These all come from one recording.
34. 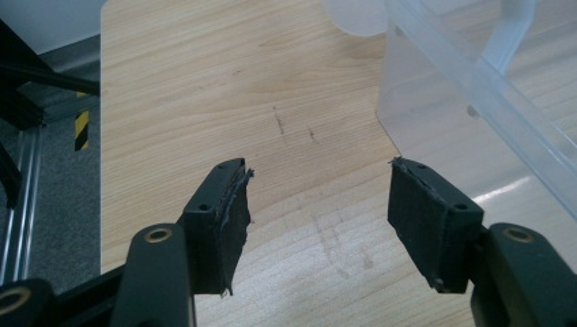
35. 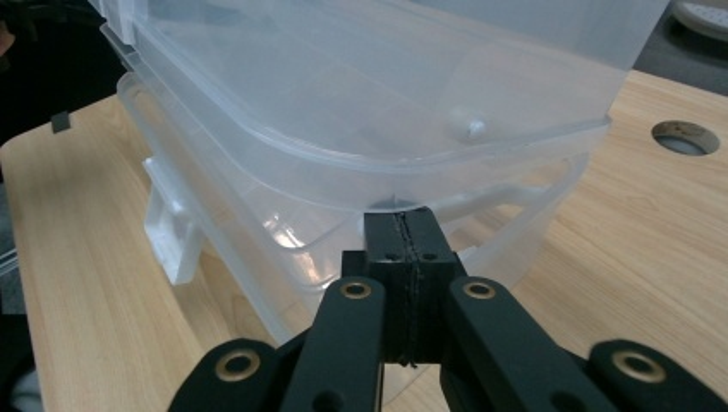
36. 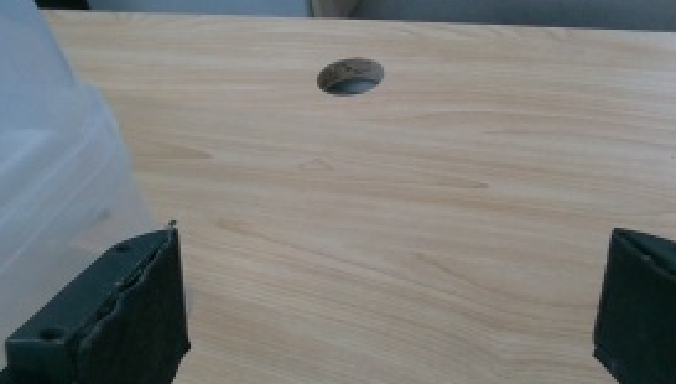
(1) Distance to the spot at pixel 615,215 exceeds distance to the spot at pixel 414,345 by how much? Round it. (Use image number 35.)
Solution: 20 cm.
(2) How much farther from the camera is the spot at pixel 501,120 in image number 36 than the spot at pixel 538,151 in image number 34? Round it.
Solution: 25 cm.
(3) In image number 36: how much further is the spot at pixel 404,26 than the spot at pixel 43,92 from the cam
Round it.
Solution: 27 cm.
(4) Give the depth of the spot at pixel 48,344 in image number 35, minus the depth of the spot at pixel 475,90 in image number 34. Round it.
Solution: 15 cm.
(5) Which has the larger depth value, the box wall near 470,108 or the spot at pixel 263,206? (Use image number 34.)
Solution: The spot at pixel 263,206.
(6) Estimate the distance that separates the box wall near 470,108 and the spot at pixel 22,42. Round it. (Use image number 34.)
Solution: 138 cm.
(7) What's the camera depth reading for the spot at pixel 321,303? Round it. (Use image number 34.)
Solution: 17 cm.
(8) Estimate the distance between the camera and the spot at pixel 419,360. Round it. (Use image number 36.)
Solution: 23 cm.
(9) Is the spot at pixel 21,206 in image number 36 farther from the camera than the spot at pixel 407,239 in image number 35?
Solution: Yes.
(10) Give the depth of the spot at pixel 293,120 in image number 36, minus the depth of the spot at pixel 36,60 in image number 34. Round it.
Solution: -69 cm.
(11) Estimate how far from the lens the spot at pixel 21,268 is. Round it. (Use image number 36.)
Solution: 17 cm.
